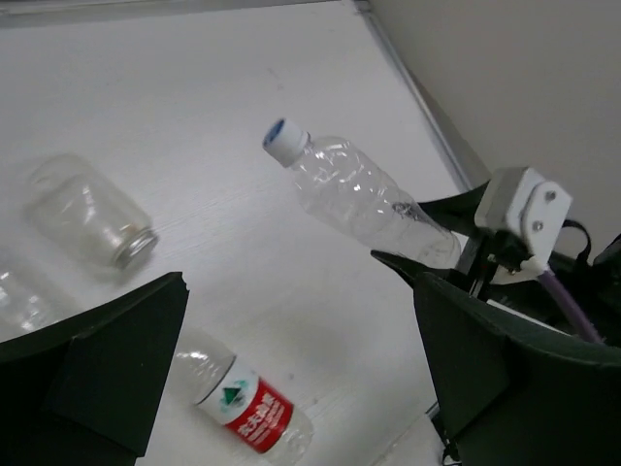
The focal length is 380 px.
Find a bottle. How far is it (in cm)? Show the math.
Location: (343, 189)
Opposite edges: (273, 126), (425, 264)
Apparent span = sqrt((425 - 273)^2 + (264 - 126)^2) = 205 px
Physical span: about 17.0 cm
Distance = focal length * physical span / apparent span = 380 * 17.0 / 205 = 31.5 cm
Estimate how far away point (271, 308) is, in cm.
49.8
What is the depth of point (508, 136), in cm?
71.0
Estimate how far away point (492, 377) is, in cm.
8.5
